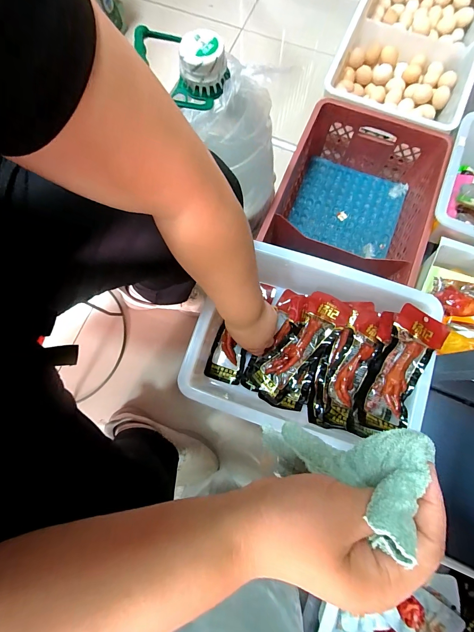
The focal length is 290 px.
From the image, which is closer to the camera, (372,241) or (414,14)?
(372,241)

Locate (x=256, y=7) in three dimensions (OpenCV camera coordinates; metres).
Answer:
(0.072, -1.117, 1.067)

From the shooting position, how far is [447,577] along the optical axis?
518 millimetres

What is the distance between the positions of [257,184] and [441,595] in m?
0.79

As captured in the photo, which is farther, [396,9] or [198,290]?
[396,9]

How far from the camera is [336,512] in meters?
0.17

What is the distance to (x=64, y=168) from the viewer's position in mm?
184

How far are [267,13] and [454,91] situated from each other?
736 millimetres

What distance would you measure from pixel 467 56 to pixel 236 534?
1.18 meters

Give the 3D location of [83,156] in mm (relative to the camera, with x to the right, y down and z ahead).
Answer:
(-93, -97, 180)

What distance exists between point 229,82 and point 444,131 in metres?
0.56

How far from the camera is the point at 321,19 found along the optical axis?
104.6cm

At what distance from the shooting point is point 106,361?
0.79 metres

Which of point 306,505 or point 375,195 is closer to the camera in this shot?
point 306,505

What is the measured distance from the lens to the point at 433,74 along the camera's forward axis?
2.655 feet

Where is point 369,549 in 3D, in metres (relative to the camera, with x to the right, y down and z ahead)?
(0.074, 0.131, 0.165)

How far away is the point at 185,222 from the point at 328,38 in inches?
47.61

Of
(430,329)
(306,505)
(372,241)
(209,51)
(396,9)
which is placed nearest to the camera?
(306,505)

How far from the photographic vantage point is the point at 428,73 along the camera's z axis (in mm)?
815

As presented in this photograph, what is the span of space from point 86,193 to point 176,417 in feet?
2.04

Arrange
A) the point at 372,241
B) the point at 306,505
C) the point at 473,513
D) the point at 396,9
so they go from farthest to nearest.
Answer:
the point at 396,9, the point at 372,241, the point at 473,513, the point at 306,505

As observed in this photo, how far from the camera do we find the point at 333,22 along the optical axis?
1034mm

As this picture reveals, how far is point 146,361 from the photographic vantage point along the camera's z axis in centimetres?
77.2
